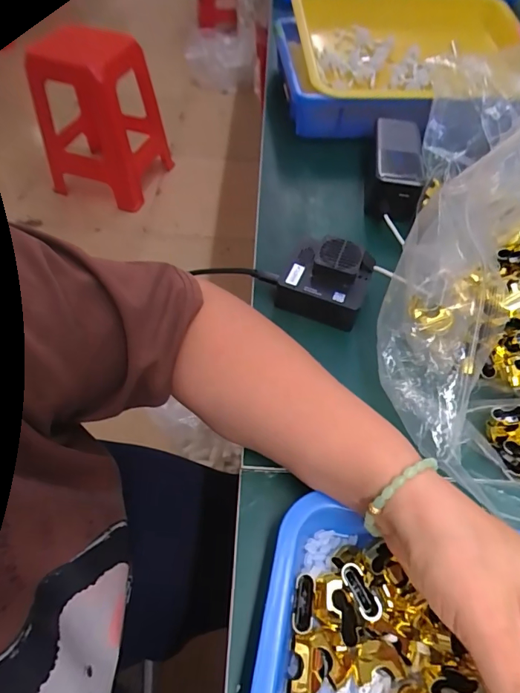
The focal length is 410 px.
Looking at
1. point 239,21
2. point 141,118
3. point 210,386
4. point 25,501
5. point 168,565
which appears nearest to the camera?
point 25,501

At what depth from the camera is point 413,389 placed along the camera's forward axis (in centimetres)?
31.5

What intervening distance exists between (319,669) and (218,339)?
20.7cm

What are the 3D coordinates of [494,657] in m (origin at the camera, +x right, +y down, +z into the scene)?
(0.102, 0.135, 0.180)

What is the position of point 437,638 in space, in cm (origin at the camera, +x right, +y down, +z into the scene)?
(9.8, 16.2, 22.9)

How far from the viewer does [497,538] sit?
196mm

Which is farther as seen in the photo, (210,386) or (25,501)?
(210,386)

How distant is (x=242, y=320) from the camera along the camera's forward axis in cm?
30.2

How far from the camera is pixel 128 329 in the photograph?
0.261 m

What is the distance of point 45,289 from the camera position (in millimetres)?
224

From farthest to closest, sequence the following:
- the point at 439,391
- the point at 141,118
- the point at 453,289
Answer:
1. the point at 141,118
2. the point at 453,289
3. the point at 439,391

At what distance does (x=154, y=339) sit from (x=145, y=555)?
1.366 feet

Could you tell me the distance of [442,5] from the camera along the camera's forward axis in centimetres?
65.6

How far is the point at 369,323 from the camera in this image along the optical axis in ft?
1.225

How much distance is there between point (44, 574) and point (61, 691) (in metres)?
0.062

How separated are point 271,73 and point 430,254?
54.9cm

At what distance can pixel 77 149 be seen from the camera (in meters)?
1.731

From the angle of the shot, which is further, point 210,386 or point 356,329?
point 356,329

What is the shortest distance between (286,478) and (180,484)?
311mm

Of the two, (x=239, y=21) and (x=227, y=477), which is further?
(x=239, y=21)

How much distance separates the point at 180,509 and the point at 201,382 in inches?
14.29

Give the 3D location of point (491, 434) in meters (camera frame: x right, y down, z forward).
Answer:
(0.178, 0.068, 0.319)

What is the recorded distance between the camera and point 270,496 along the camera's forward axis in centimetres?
30.0
